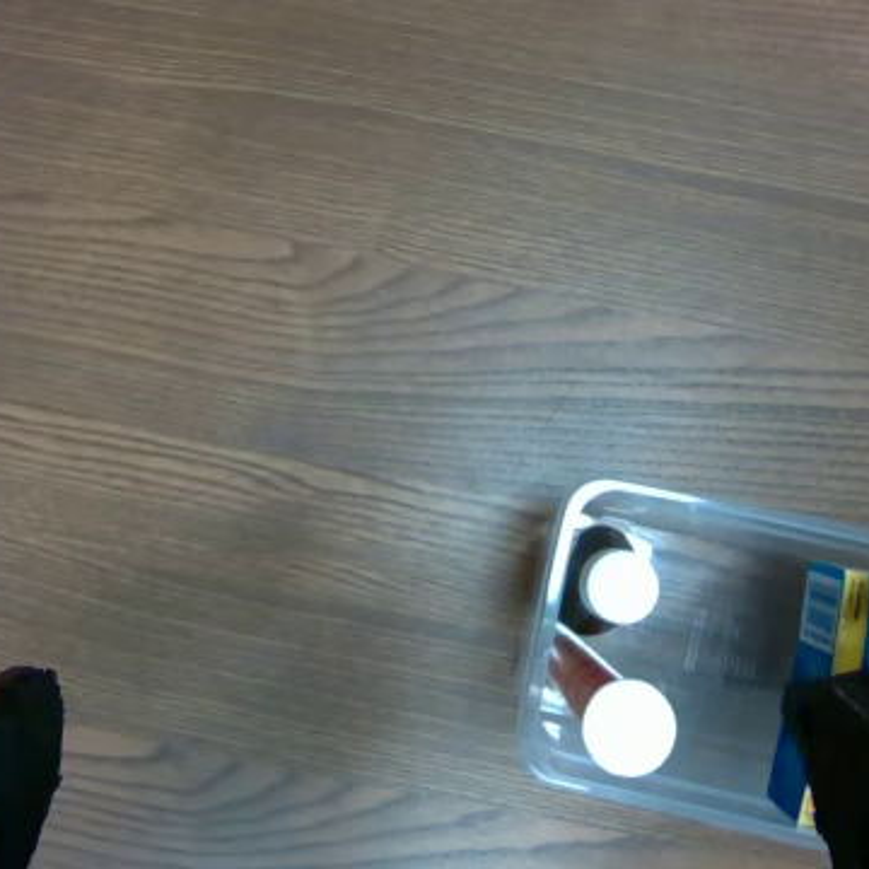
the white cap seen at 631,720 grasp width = 3.3 cm
